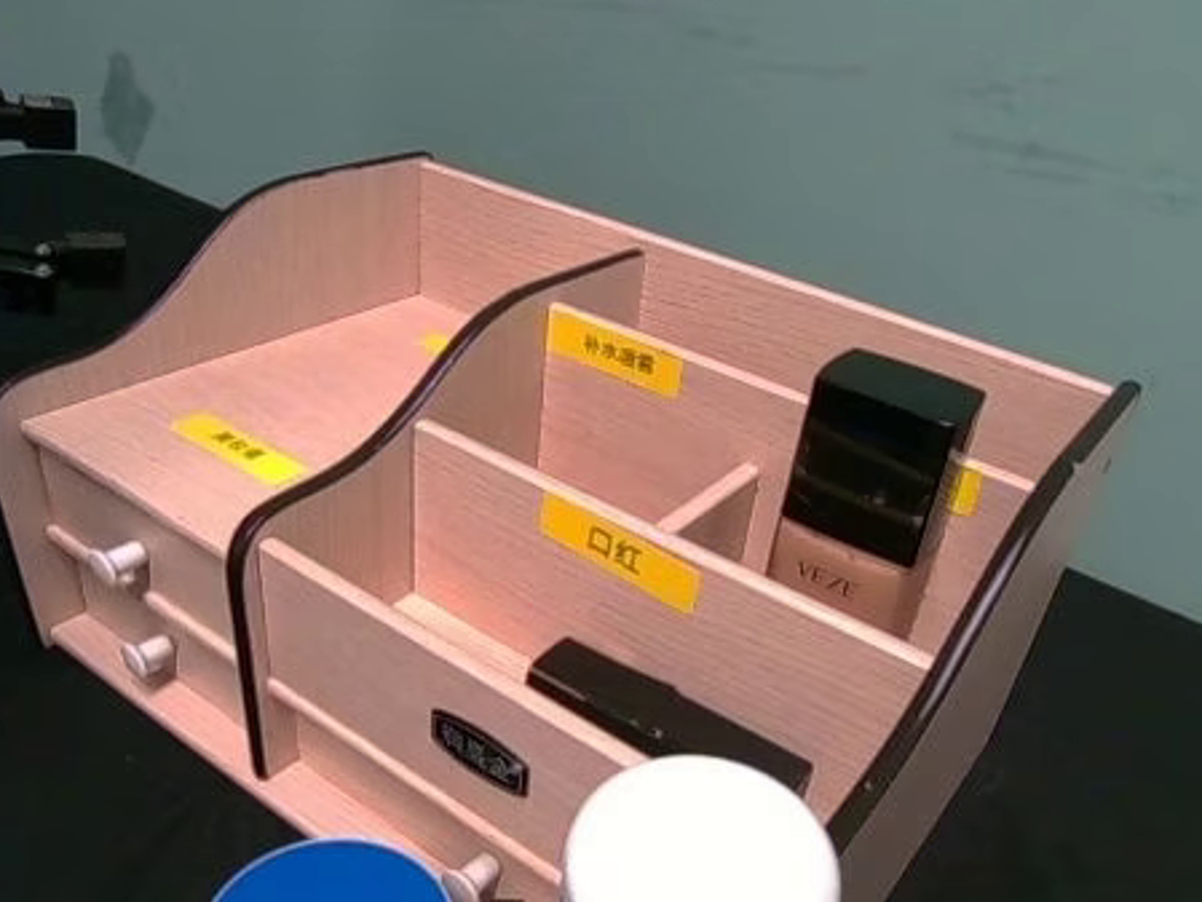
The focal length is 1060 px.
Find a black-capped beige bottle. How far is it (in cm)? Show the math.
Position in the image: (890, 426)
Opposite edges: (792, 465), (946, 512)
Size in pixels = √((946 - 792)² + (512 - 465)²) = 161 px
Physical size ≈ 3.9 cm
Distance from the camera = focal length · physical size / size in pixels = 1060 · 3.9 / 161 = 25.7 cm
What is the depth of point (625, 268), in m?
0.355
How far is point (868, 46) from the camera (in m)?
0.445
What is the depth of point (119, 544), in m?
0.320
